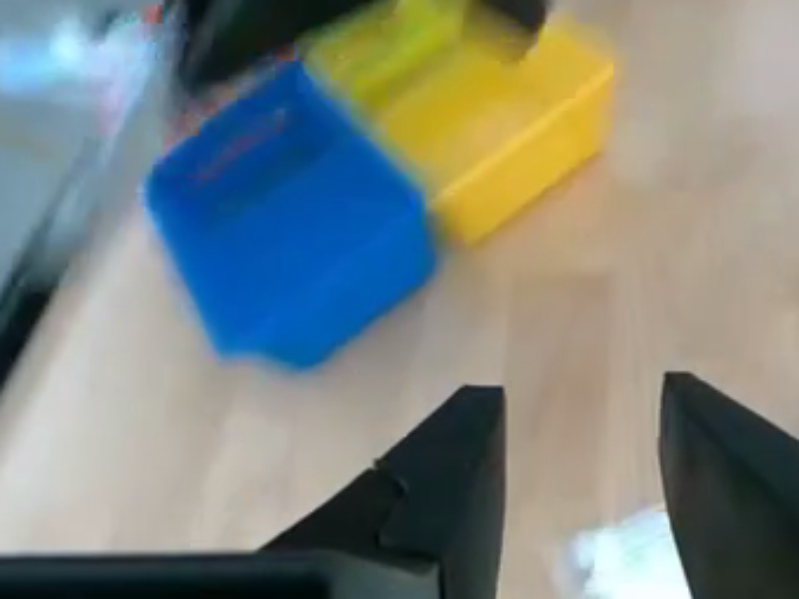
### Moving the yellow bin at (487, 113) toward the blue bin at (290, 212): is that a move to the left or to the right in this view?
Left

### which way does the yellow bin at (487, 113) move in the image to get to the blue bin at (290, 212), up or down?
Down

